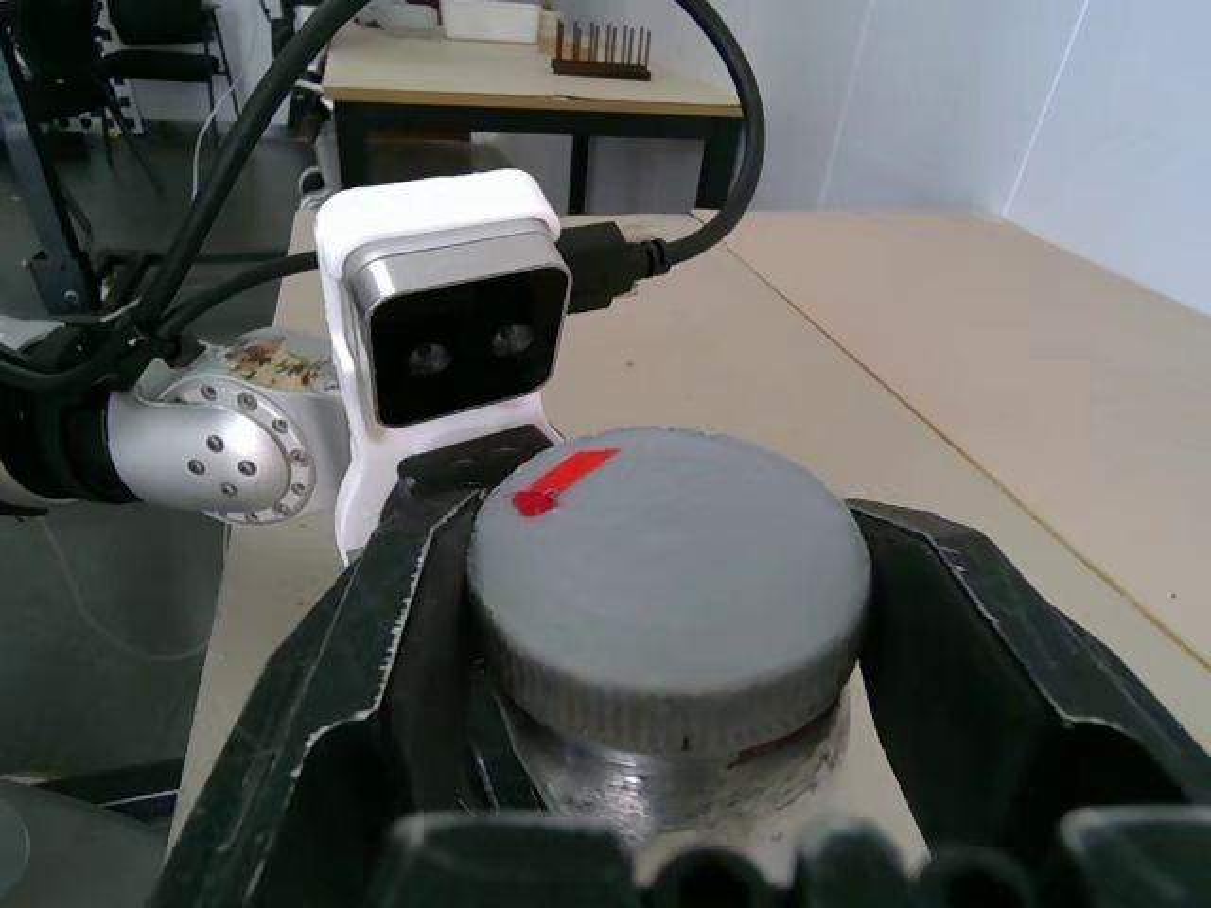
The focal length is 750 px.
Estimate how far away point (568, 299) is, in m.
0.158
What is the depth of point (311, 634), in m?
0.066
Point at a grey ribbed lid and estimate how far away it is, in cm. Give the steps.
Location: (674, 610)
Opposite edges: (472, 591), (867, 591)
Span in pixels = 867 − 472 = 395 px
Real span ≈ 4.4 cm
Distance = focal length × real span / span in pixels = 750 × 4.4 / 395 = 8.4 cm
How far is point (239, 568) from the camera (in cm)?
31.9
